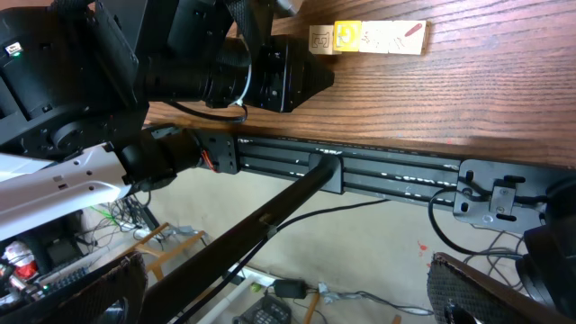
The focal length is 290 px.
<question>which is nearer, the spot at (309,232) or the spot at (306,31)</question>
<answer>spot at (306,31)</answer>
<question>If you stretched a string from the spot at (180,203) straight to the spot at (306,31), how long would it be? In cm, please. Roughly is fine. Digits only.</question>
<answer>199</answer>
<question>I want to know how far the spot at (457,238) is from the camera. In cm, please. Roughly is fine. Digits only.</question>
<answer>107</answer>
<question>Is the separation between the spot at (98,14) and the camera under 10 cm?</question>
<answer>no</answer>
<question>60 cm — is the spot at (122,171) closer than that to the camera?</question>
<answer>yes</answer>
